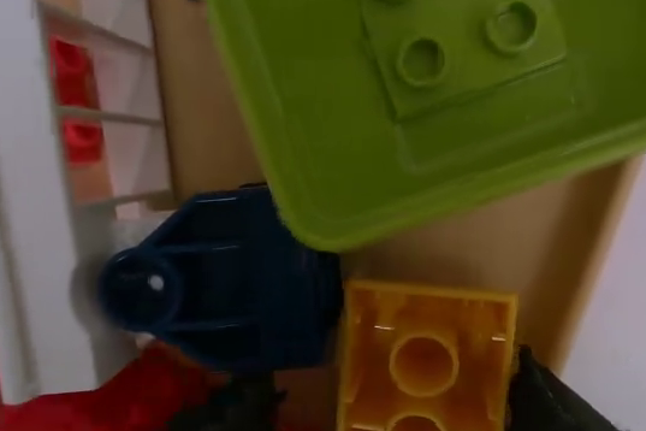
Query: What's the fingertip-to-target distance if the target is the yellow block at (421, 402) (centimetres)?
Result: about 0.9 cm
